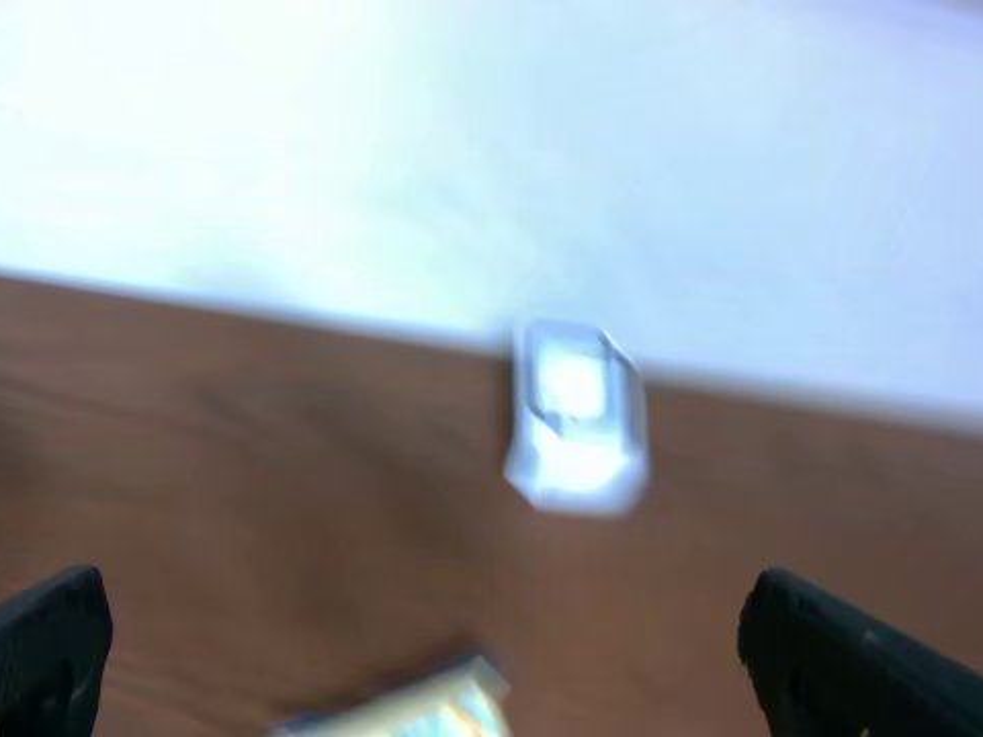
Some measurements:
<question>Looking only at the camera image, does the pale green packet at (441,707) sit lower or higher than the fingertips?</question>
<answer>Lower.</answer>
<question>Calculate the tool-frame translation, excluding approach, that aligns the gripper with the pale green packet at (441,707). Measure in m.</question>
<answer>Right by 0.012 m, down by 0.277 m.</answer>
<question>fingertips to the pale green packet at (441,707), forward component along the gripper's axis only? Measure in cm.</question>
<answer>19.2 cm.</answer>
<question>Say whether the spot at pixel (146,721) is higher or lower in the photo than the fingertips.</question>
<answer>Lower.</answer>
